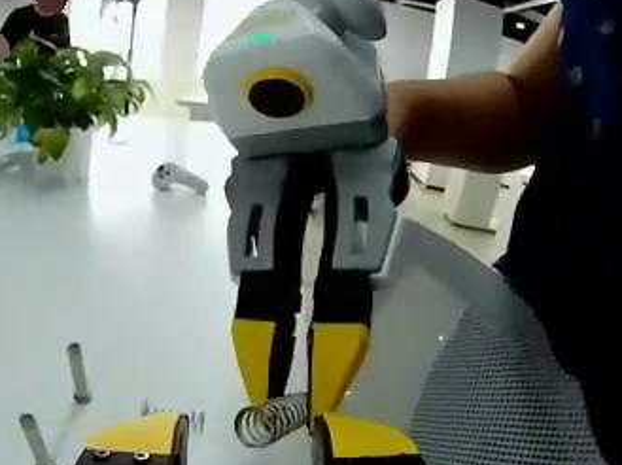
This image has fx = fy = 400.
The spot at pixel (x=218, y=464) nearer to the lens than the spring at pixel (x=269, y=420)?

No

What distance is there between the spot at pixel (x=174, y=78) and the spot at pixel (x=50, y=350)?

Around 5029mm

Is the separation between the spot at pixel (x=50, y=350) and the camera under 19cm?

No

